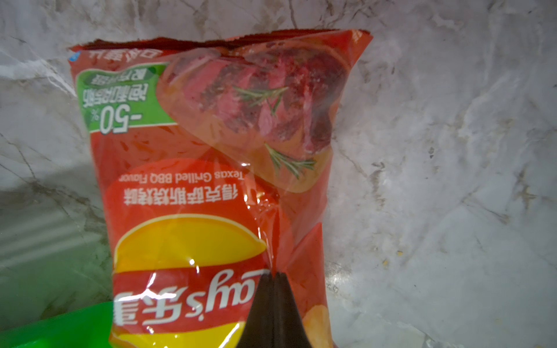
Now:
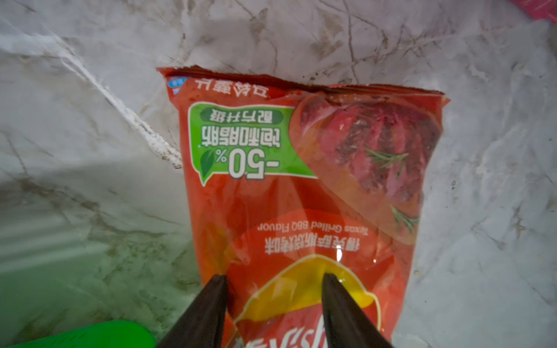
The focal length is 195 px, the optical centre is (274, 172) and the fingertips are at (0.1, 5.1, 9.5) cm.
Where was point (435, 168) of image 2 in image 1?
[405, 135]
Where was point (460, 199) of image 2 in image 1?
[443, 168]
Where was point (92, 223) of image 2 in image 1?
[86, 216]
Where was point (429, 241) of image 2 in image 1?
[410, 218]
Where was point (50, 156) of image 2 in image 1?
[49, 161]
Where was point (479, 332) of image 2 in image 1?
[488, 320]
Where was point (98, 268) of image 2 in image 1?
[95, 255]
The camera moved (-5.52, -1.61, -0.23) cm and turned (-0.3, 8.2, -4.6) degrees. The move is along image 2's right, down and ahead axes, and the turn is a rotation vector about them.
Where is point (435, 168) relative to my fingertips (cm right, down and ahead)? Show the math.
Same point in image 1: (405, 135)
Lens distortion: small
With the camera's turn undone = (405, 135) rotated by (0.3, -8.2, 4.6) degrees = (370, 146)
Disparity in x = 370 − 435 = -65 px
Pixels from centre = 370 − 274 = 96 px
Depth = (focal length × move right − pixels from centre × move ahead) ÷ disparity = (195 × (-5.52) − 96 × (-0.23)) ÷ (-65) = (-1076.4 − (-22.08)) ÷ (-65) = -1054.32 ÷ (-65) = 16.2 cm
Right of the camera = (x − centre x) × depth ÷ focal length = (435 − 274) × 16.2 ÷ 195 = 13.4 cm
Down from the camera = (y − centre y) × depth ÷ focal length = (168 − 172) × 16.2 ÷ 195 = -0.3 cm
From the fingertips = (right, down, depth) − fingertips = (13.4, -0.3, 16.2) − (0.1, 5.1, 9.5) = (13.3, -5.4, 6.7) cm
Between the fingers? no
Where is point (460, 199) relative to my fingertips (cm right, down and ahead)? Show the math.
Same point in image 1: (443, 168)
Lens distortion: small
With the camera's turn undone = (443, 168) rotated by (0.3, -8.2, 4.6) degrees = (399, 179)
Disparity in x = 399 − 460 = -61 px
Pixels from centre = 399 − 274 = 125 px
Depth = (focal length × move right − pixels from centre × move ahead) ÷ disparity = (195 × (-5.52) − 125 × (-0.23)) ÷ (-61) = (-1076.4 − (-28.75)) ÷ (-61) = -1047.65 ÷ (-61) = 17.2 cm
Right of the camera ≈ 16.5 cm
Down from the camera ≈ 2.2 cm
From the fingertips = (right, down, depth) − fingertips = (16.5, 2.2, 17.2) − (0.1, 5.1, 9.5) = (16.4, -2.9, 7.7) cm
Between the fingers? no
